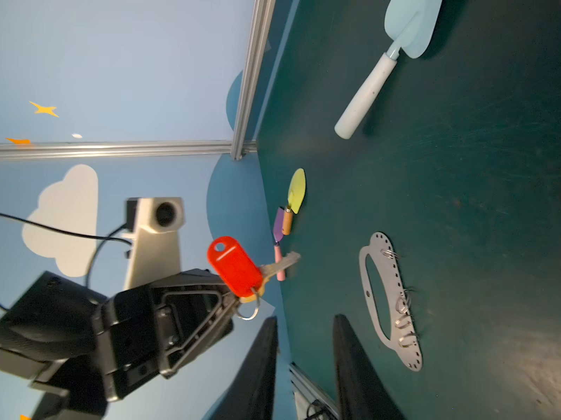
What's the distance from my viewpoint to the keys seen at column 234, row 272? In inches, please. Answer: 6.9
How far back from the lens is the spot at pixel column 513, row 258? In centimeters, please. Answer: 16.1
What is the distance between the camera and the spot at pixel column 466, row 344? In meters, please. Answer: 0.207
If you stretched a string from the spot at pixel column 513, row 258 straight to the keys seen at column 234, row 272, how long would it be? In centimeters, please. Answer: 20.4
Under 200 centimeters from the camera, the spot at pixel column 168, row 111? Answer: yes
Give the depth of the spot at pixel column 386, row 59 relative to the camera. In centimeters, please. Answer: 23.1
